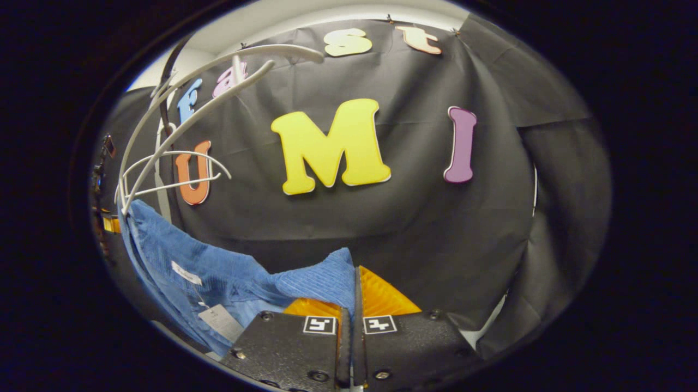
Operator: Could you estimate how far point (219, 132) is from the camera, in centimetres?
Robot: 50.7 cm
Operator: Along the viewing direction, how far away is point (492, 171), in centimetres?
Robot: 47.2 cm
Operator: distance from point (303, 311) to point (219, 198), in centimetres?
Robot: 72.0 cm
